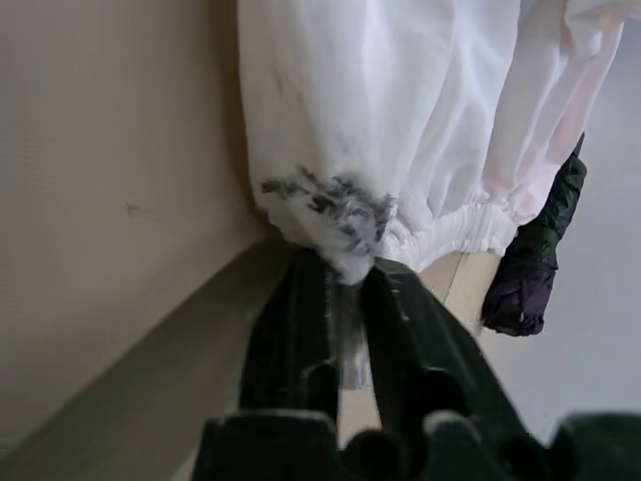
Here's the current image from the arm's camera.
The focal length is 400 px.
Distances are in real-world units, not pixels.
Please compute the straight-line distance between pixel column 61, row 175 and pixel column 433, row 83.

roughly 8.1 centimetres

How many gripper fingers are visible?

Two

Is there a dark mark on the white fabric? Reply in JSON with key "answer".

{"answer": "yes"}

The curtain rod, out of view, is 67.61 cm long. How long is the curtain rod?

67.61 cm

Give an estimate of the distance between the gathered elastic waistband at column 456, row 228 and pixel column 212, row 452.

roughly 16.8 centimetres

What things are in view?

A white fabric item with dark marks, a black gripper, a dark green and purple fabric item, a pale wood-like piece and plain light surfaces.

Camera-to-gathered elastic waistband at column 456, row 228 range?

roughly 19.1 centimetres

